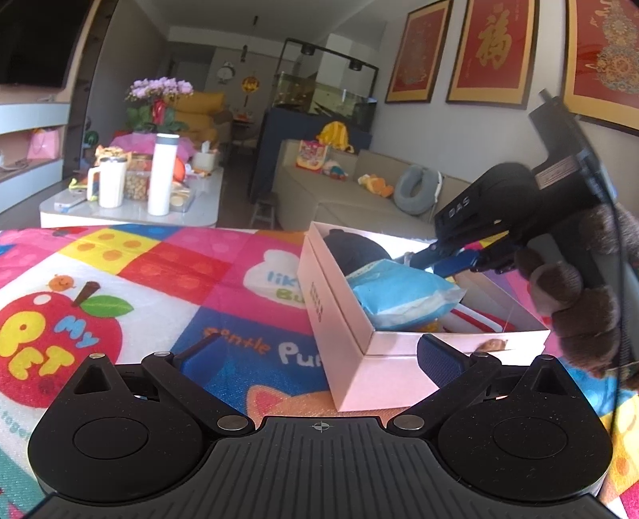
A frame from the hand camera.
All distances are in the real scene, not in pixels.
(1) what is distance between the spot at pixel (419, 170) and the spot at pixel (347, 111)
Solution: 1.57 metres.
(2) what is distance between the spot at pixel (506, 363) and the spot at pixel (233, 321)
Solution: 0.24 metres.
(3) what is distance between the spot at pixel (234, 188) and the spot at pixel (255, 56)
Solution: 3.67 metres.
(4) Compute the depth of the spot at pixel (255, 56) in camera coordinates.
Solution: 4.61 metres.
